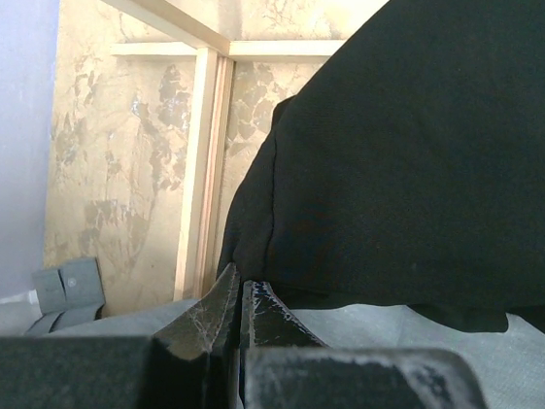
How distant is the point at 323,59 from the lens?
0.307 m

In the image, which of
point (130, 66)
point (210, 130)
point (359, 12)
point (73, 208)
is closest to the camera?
point (359, 12)

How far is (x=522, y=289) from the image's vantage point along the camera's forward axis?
0.197 metres

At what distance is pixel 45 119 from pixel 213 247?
0.946 feet

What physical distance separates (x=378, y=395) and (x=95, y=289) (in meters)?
0.478

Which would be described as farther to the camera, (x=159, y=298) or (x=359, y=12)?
(x=159, y=298)

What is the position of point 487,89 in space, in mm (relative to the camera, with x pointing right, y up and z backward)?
(108, 58, -191)

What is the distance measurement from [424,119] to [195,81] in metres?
0.203

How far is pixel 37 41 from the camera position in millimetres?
439

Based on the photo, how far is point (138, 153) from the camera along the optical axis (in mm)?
411

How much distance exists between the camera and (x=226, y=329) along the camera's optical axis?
8.1cm

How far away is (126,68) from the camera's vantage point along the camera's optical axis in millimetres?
411

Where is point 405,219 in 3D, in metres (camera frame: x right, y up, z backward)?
(0.064, -0.007, -0.184)

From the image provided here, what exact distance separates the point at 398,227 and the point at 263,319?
11.4 centimetres

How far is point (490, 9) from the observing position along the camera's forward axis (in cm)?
18.6

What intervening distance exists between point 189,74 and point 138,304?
10.18 inches

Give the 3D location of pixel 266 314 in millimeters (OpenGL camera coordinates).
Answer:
(-1, -27, -92)

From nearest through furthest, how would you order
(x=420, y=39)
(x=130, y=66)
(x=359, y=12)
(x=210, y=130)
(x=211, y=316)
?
(x=211, y=316), (x=420, y=39), (x=359, y=12), (x=210, y=130), (x=130, y=66)

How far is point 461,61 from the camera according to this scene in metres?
0.190

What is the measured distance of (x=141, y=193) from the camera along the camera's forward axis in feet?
1.355

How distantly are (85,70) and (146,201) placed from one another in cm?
17.7

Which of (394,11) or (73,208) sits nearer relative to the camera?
(394,11)

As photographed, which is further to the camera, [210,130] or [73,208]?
[73,208]
